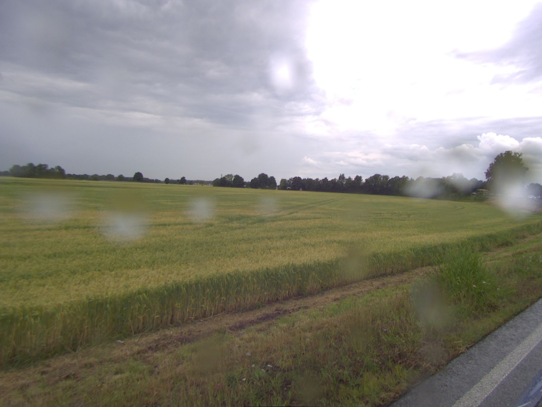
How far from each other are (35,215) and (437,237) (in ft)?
74.2

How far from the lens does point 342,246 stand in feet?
39.4

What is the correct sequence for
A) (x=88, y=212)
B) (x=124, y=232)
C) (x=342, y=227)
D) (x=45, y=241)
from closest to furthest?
(x=45, y=241) → (x=124, y=232) → (x=342, y=227) → (x=88, y=212)

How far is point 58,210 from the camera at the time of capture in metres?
24.6

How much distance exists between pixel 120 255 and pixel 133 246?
1.56 metres

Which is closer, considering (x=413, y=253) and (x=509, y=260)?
(x=509, y=260)

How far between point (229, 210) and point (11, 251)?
71.5 feet

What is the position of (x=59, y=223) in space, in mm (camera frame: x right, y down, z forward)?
(-10580, 939, 17308)

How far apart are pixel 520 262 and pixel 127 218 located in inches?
766

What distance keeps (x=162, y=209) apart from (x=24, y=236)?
649 inches

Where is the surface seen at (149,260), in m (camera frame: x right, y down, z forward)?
(-3.14, 1.42, 8.84)

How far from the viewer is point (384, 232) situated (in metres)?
16.9

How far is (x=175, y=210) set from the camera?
29114 mm

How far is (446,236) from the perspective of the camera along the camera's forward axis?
15386mm

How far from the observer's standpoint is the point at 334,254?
32.6 feet

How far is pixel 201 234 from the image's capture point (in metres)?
14.2

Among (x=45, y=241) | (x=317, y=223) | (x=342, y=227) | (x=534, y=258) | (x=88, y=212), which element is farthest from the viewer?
(x=88, y=212)

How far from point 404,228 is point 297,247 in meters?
10.6

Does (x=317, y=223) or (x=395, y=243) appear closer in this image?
(x=395, y=243)

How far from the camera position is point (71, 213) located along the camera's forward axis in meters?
22.6

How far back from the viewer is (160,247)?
10947 mm

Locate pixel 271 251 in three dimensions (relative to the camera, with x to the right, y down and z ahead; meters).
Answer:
(0.04, 1.46, 10.76)

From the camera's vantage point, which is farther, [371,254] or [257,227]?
[257,227]
